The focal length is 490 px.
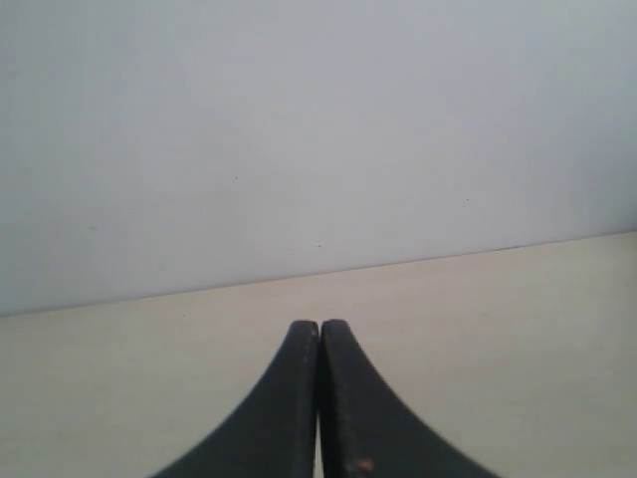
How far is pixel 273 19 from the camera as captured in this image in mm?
560

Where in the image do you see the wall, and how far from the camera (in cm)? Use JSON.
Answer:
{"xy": [299, 128], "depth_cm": 61.9}

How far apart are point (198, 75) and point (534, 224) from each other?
18.76 inches

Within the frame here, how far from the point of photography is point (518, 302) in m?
0.566

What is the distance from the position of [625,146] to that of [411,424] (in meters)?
0.657

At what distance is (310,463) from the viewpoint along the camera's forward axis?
0.062 metres

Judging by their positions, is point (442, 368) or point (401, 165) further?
point (401, 165)

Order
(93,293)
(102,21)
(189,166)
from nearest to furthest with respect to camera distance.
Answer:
(102,21), (189,166), (93,293)

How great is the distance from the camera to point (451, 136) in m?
0.613

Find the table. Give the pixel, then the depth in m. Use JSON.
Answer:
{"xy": [518, 330], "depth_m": 0.523}

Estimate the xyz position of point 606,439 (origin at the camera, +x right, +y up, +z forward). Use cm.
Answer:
(22.5, -17.1, 38.5)

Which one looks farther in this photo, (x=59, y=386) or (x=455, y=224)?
(x=455, y=224)

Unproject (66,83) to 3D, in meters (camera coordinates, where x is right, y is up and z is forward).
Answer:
(-0.308, 0.168, 0.609)

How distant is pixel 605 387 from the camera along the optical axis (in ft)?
1.416

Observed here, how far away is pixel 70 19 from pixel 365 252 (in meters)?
0.468

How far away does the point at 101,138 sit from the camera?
641 millimetres

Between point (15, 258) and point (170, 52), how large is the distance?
40.4 centimetres

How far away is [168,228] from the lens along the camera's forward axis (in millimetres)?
698

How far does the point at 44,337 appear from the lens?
70.6 centimetres
